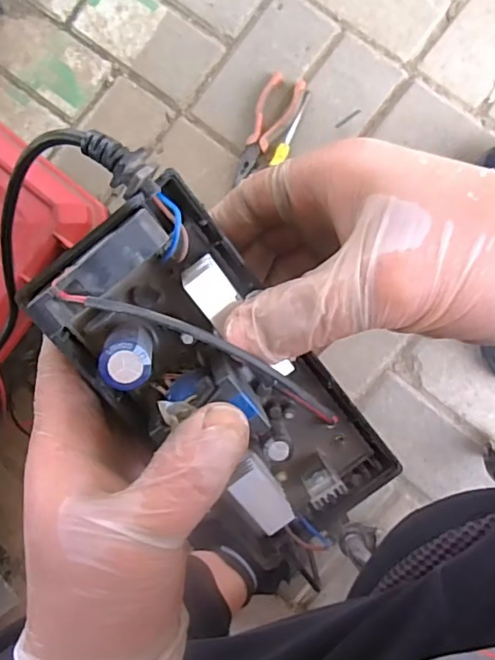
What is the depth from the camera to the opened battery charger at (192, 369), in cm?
21.0
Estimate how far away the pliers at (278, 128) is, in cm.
66.9
